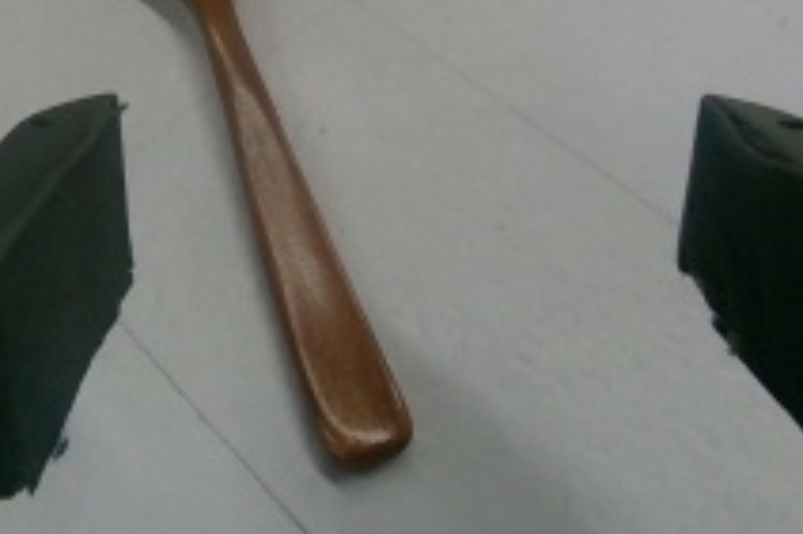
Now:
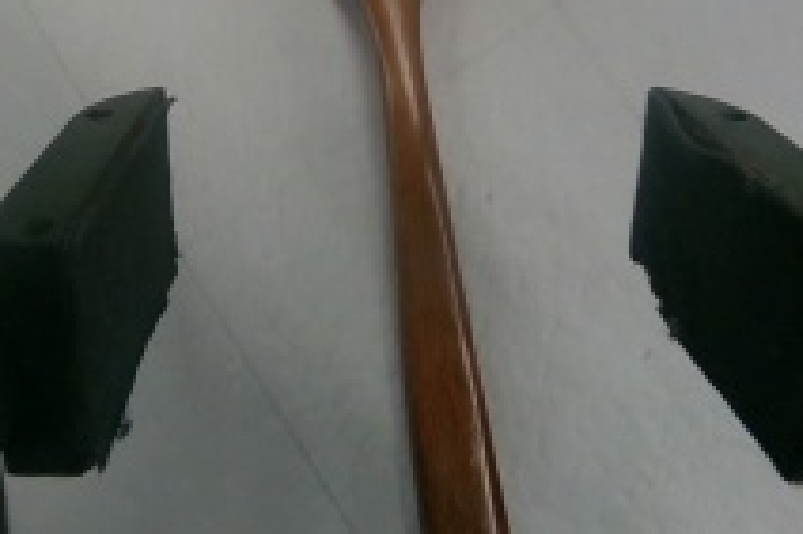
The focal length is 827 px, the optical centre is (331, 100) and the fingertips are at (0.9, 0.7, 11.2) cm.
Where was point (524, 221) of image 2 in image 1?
[360, 145]
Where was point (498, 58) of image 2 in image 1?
[309, 36]
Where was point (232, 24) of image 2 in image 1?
[81, 50]
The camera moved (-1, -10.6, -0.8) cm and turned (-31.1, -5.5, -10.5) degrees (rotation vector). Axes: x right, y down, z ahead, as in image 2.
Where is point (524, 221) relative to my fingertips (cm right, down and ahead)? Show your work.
In image 1: (360, 145)
Lens distortion: small
Corrected for the turn = (360, 145) rotated by (31.1, 5.5, 10.5) degrees = (487, -325)
Disparity in y = -325 - 221 = -546 px
Pixels from centre = -325 - 100 = -425 px
Depth = (focal length × move down - pixels from centre × move ahead) / disparity = (827 × (-10.6) - (-425) × (-0.8)) / (-546) = (-8766.2 - 340) / (-546) = -9106.2 / (-546) = 16.7 cm
Right of the camera = (x - centre x) × depth / focal length = (524 - 331) × 16.7 / 827 = 3.9 cm
Down from the camera = (y - centre y) × depth / focal length = (221 - 100) × 16.7 / 827 = 2.4 cm
Offset = (right, down, depth) - fingertips = (3.9, 2.4, 16.7) - (0.9, 0.7, 11.2) = (3.0, 1.7, 5.5) cm
Between the fingers? no
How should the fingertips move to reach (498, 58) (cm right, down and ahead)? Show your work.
In image 1: (309, 36)
Lens distortion: small
Corrected for the turn = (309, 36) rotated by (31.1, 5.5, 10.5) degrees = (458, -484)
Disparity in y = -484 - 58 = -542 px
Pixels from centre = -484 - 100 = -584 px
Depth = (focal length × move down - pixels from centre × move ahead) / disparity = (827 × (-10.6) - (-584) × (-0.8)) / (-542) = (-8766.2 - 467.2) / (-542) = -9233.4 / (-542) = 17.0 cm
Right of the camera = (x - centre x) × depth / focal length = (498 - 331) × 17.0 / 827 = 3.4 cm
Down from the camera = (y - centre y) × depth / focal length = (58 - 100) × 17.0 / 827 = -0.9 cm
Offset = (right, down, depth) - fingertips = (3.4, -0.9, 17.0) - (0.9, 0.7, 11.2) = (2.5, -1.6, 5.8) cm
Between the fingers? no
